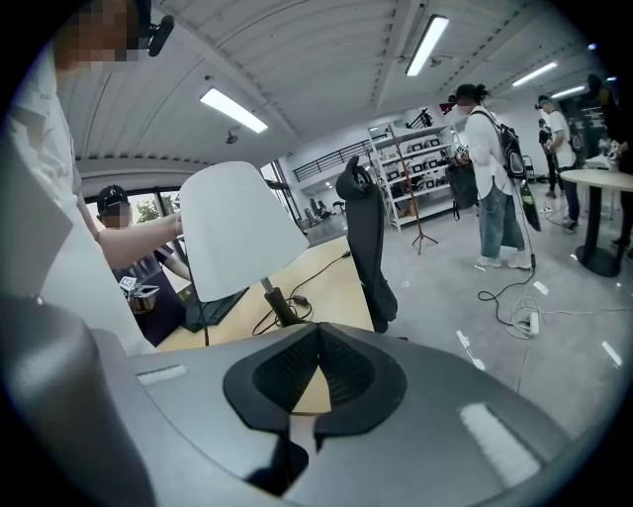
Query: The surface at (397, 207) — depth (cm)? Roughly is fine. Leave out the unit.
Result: 301
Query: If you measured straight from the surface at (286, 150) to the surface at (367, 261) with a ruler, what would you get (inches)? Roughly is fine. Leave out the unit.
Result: 157
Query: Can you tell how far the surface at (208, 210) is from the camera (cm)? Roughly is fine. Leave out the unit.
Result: 16
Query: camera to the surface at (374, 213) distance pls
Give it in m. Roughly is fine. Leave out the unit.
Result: 0.49
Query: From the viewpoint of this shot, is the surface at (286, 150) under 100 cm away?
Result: No
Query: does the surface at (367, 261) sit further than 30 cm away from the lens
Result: Yes
